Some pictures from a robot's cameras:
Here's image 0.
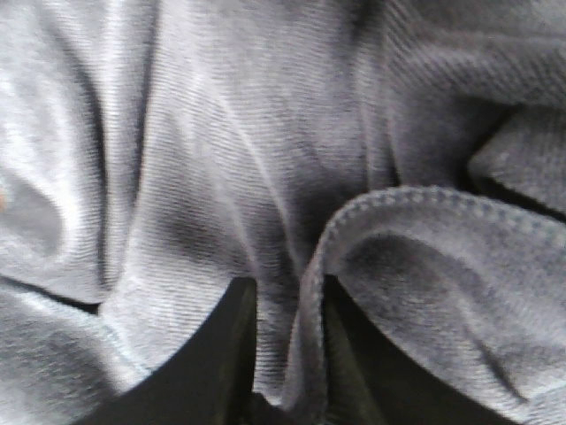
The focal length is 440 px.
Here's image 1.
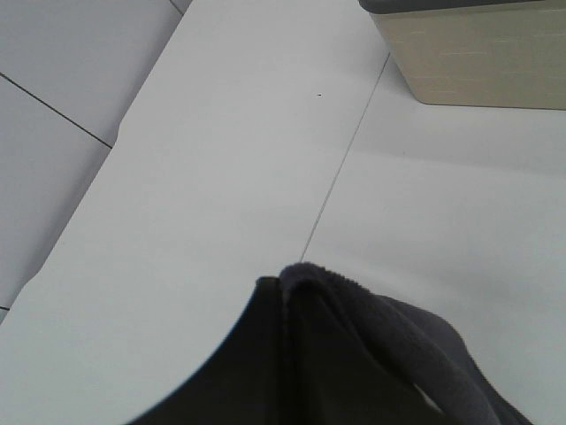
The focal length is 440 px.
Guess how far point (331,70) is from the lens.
Close to 752 mm.
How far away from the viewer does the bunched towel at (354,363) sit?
Roughly 76 mm.
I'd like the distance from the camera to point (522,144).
The depth is 539 mm.
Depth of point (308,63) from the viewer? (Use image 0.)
Around 118 mm.
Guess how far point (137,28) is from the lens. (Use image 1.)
1024 mm or so.
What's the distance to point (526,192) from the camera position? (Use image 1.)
Roughly 513 mm from the viewpoint.
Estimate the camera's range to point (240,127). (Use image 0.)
That's 129 mm.
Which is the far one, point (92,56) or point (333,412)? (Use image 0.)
It would be point (92,56).
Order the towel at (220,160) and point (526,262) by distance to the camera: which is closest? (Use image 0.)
It's point (526,262).
